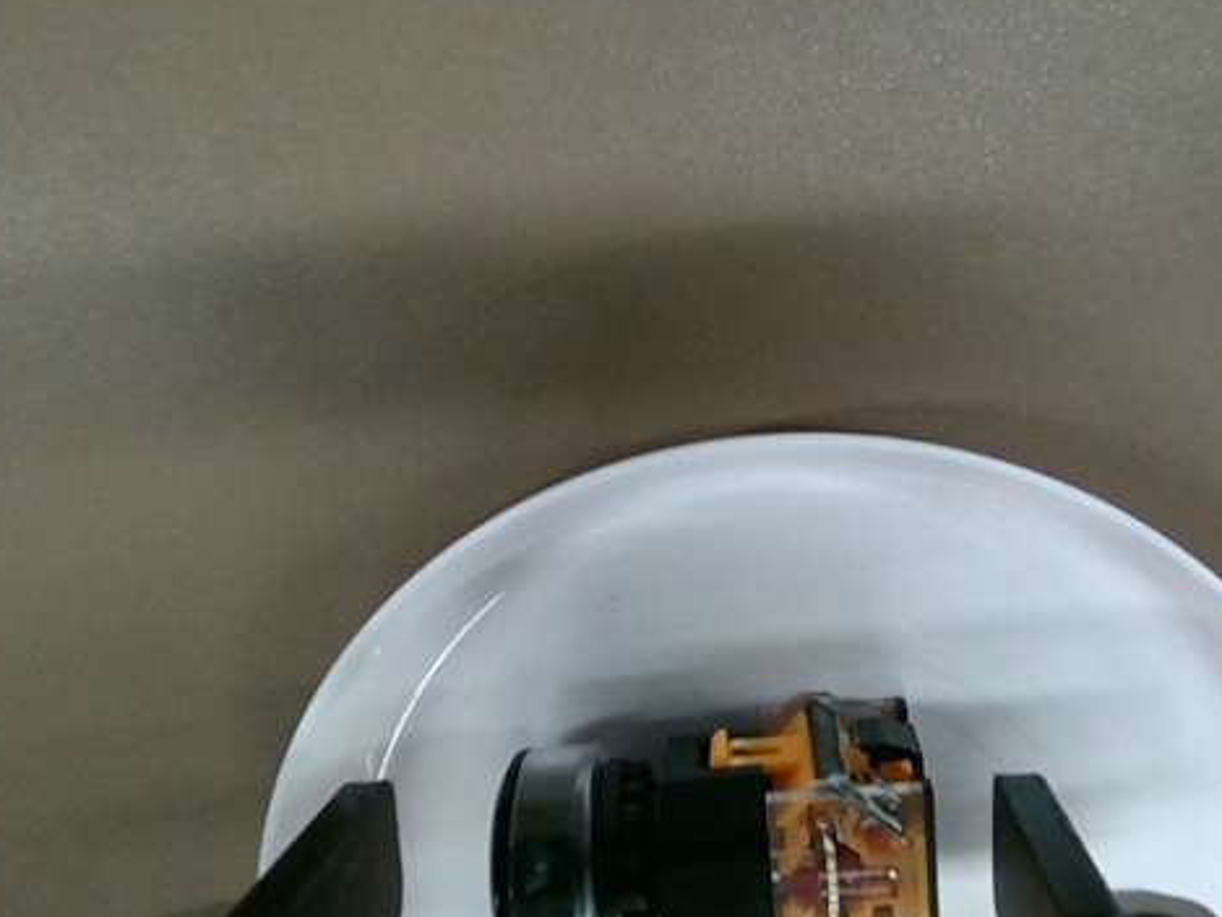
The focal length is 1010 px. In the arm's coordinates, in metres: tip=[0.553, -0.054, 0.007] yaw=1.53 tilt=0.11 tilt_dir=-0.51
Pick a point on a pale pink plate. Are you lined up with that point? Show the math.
Pale pink plate: pixel (1017, 584)
Where the gripper would land: (695, 795)
Gap right in the image ≈ 0.052 m
Gap up in the image ≈ 0.033 m
Image right, in the arm's axes = (cos(yaw), sin(yaw)) = (cos(1.53), sin(1.53)) = (0.041, 0.999)
Image up, in the arm's axes = (-sin(yaw), cos(yaw)) = (-0.999, 0.041)
Move = gap right × image right + gap up × image up = 0.052 × (0.041, 0.999) + 0.033 × (-0.999, 0.041) = (-0.031, 0.053) m
New position = tip + move = (0.553, -0.054) + (-0.031, 0.053) = (0.522, -0.001) m
Length of the move = √((-0.031)² + 0.053²) = 0.061 m
Lined up (within 0.02 m)? 0.061 ≥ 0.02, so no
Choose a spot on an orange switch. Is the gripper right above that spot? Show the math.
Orange switch: pixel (733, 855)
Where the gripper would land: (695, 795)
Gap right in the image ≈ 0.007 m
Gap up in the image ≈ -0.001 m
Image right, in the arm's axes = (cos(yaw), sin(yaw)) = (cos(1.53), sin(1.53)) = (0.041, 0.999)
Image up, in the arm's axes = (-sin(yaw), cos(yaw)) = (-0.999, 0.041)
Move = gap right × image right + gap up × image up = 0.007 × (0.041, 0.999) + (-0.001) × (-0.999, 0.041) = (0.001, 0.007) m
New position = tip + move = (0.553, -0.054) + (0.001, 0.007) = (0.554, -0.047) m
Length of the move = √(0.001² + 0.007²) = 0.007 m
Lined up (within 0.02 m)? 0.007 < 0.02, so yes
